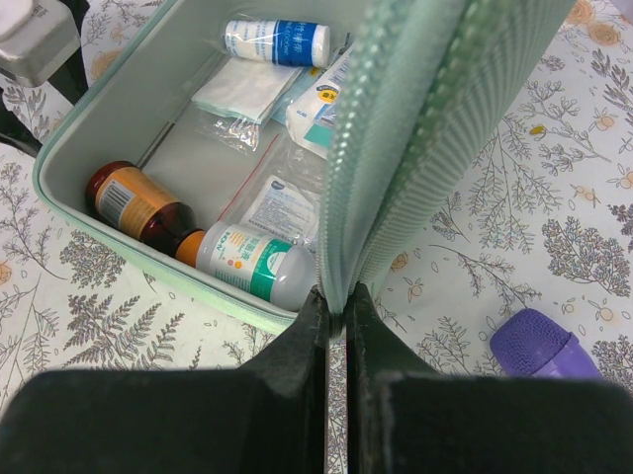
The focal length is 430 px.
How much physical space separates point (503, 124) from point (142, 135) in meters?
0.302

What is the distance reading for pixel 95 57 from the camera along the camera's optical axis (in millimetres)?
428

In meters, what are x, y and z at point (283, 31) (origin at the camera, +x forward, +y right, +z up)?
(0.344, -0.026, 0.165)

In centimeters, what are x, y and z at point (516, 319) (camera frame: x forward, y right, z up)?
(26.2, 12.6, -5.2)

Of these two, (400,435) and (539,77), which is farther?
(539,77)

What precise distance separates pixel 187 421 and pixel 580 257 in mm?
346

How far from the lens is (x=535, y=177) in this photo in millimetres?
338

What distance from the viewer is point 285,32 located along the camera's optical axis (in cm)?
34.4

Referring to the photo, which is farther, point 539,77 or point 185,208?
point 539,77

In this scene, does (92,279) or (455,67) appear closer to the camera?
(455,67)

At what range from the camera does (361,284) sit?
0.134m

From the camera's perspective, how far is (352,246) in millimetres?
115

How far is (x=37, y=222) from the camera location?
1.170 ft

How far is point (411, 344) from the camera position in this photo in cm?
29.4

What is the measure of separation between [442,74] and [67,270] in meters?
0.336

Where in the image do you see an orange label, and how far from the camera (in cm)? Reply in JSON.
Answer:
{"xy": [137, 206], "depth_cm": 29.4}

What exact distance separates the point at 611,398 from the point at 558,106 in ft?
1.329

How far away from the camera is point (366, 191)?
0.346ft
